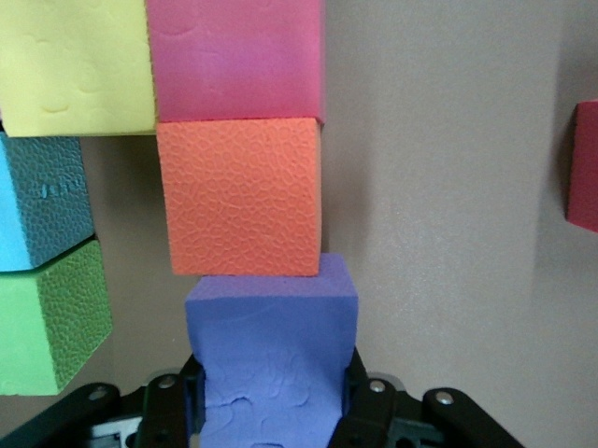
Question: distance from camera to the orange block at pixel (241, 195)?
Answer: about 13.4 cm

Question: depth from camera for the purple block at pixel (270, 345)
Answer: about 12.6 cm

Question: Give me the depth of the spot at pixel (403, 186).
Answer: about 18.8 cm

